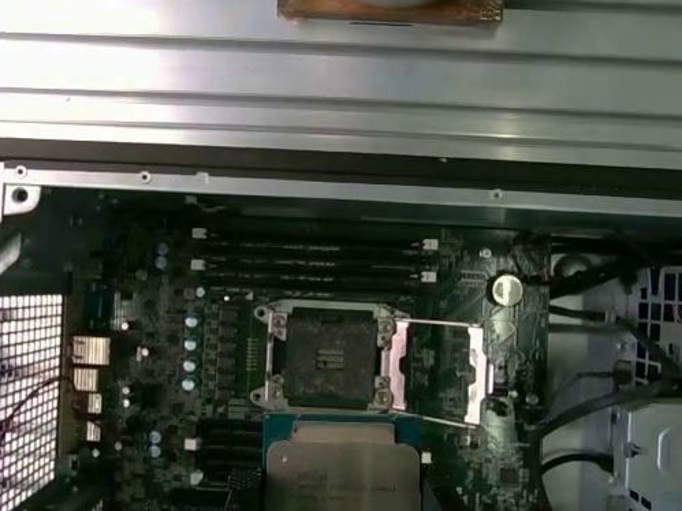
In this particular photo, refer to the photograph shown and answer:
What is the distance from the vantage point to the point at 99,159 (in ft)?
0.684

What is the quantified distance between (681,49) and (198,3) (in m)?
0.346

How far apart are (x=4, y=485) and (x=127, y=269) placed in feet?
0.485

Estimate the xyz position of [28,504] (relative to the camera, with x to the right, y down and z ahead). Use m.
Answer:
(-0.170, 0.136, 0.278)

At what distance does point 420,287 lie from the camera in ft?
1.180

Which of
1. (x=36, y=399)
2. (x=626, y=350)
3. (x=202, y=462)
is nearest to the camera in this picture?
(x=36, y=399)

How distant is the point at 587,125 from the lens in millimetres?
398

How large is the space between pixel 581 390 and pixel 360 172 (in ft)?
0.846

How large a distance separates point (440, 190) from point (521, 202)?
3.2cm

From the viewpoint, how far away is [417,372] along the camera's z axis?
359mm

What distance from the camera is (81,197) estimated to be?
0.236m

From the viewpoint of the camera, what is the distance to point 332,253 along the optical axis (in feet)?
1.179

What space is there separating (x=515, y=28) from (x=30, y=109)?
1.157 feet

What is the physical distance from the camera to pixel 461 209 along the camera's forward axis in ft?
0.781

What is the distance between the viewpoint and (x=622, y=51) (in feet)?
1.319

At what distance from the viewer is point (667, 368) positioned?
33.4 cm

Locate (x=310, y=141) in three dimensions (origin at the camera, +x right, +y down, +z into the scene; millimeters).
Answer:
(-22, -81, 389)

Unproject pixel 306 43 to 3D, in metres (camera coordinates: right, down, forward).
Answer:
(-0.025, -0.152, 0.392)

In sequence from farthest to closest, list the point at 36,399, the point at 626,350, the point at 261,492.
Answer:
the point at 626,350 → the point at 36,399 → the point at 261,492

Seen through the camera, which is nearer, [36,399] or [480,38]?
[36,399]

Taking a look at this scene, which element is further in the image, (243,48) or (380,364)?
(243,48)

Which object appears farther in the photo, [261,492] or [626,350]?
[626,350]

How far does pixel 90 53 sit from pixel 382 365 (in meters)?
0.301
